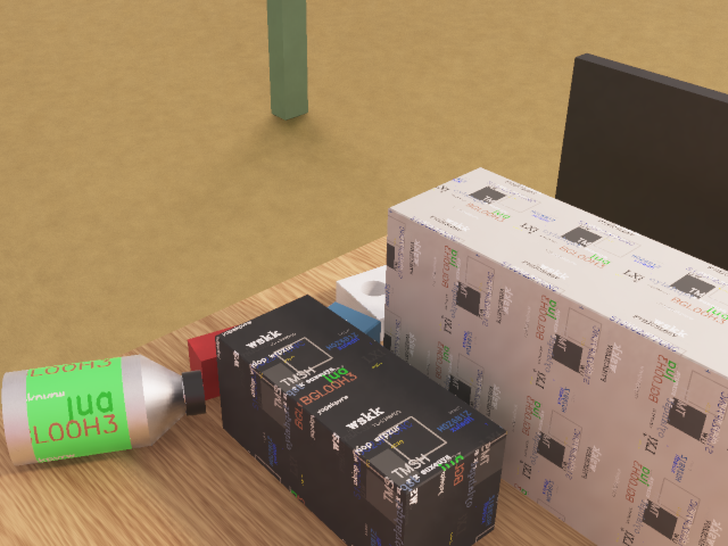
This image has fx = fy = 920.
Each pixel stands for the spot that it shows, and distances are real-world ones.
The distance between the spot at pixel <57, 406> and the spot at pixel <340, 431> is 18.9 centimetres.
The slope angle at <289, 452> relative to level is 90 degrees.
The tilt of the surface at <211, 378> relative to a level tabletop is 90 degrees.
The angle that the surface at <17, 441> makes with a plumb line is 10 degrees.
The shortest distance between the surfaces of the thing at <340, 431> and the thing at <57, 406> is 1.1 centimetres.
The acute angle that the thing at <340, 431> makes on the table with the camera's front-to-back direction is 42 degrees.
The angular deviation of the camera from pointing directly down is 58 degrees.
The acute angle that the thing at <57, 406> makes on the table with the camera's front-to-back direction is 75 degrees.
